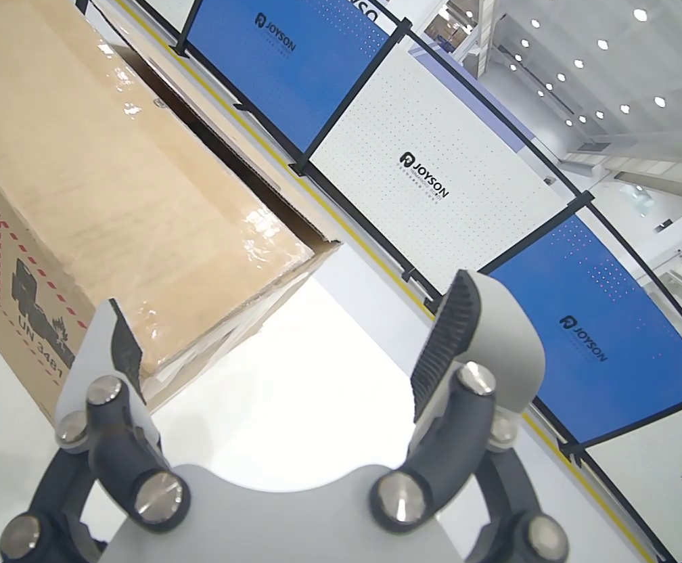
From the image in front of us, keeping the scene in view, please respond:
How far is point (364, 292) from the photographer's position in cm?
203.3

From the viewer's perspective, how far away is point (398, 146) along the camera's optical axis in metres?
2.311

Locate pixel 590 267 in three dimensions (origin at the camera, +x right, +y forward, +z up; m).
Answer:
(1.497, 2.120, 0.068)

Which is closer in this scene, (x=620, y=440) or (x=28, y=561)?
(x=28, y=561)

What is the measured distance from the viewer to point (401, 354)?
1899mm

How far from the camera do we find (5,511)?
0.185 m

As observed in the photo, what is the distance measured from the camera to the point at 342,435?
41.2cm

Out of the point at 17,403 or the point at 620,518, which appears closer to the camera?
the point at 17,403

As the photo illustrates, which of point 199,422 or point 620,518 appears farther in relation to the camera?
point 620,518

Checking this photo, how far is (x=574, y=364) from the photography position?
2.348 m

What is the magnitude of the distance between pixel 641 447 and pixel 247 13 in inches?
159.70

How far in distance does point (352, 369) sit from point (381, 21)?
2.359 m

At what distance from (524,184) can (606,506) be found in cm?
232.9

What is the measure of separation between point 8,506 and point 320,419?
0.292 metres

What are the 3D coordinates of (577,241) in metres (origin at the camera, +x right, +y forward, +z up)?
(1.413, 2.099, 0.224)

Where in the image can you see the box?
(75, 174)

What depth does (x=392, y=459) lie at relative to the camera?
443 mm

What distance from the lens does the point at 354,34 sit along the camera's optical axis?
2086mm
